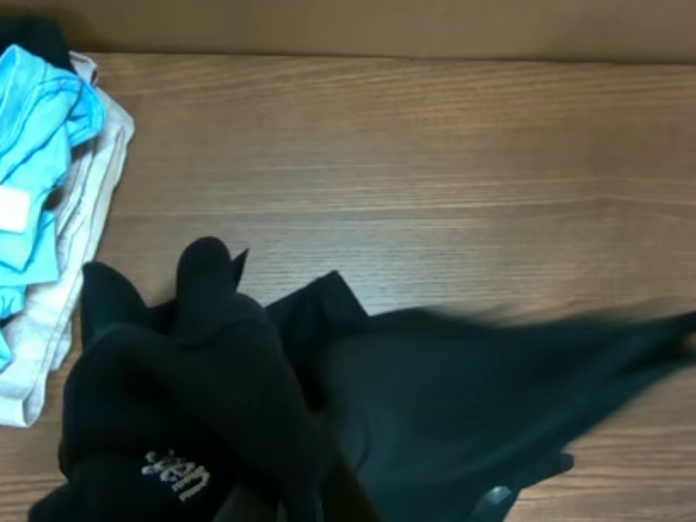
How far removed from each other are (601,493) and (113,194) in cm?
50.8

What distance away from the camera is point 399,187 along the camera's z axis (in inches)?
21.10

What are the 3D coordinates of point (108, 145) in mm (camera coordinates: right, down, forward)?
(-203, -98, 452)

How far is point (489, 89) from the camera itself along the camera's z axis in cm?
58.3

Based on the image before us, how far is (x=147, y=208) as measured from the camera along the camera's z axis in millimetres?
483

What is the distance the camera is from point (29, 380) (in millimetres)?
373

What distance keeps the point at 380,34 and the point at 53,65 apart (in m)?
0.29

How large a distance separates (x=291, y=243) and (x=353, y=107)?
15.3 cm

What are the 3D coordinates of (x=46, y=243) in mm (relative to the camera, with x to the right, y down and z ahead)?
(-213, -12, 375)

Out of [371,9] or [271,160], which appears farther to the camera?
[271,160]

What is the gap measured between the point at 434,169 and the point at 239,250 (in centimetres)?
20.7

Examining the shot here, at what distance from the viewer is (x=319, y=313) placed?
0.47 metres

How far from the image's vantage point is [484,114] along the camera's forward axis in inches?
22.59

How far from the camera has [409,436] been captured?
1.441ft

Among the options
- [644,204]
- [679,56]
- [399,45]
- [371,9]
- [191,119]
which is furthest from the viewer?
[679,56]

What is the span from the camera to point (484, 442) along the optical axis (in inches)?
18.14

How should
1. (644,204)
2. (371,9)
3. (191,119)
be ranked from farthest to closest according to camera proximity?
1. (644,204)
2. (191,119)
3. (371,9)

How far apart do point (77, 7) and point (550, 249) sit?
48.0 cm

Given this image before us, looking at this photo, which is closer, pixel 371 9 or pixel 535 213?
pixel 371 9

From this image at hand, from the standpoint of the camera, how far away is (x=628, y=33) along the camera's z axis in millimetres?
564

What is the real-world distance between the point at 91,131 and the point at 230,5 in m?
0.16

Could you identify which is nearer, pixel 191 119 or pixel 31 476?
pixel 31 476

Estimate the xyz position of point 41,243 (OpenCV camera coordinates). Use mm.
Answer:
(-215, -12, 371)
